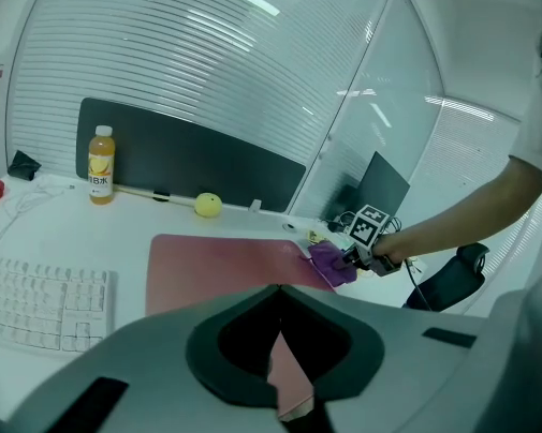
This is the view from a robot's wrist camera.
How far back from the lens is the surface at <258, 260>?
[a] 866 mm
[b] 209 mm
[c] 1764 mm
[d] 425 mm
d
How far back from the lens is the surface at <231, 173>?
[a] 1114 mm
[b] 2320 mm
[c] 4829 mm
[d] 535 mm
d
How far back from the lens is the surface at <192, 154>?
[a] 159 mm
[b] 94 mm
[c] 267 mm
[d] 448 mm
d
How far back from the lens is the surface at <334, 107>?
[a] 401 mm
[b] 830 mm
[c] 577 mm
c
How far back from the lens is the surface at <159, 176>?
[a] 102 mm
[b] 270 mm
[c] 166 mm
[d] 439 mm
d
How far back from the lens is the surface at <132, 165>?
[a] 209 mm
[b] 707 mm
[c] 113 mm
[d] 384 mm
d
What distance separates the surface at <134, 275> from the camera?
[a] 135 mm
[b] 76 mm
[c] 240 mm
c
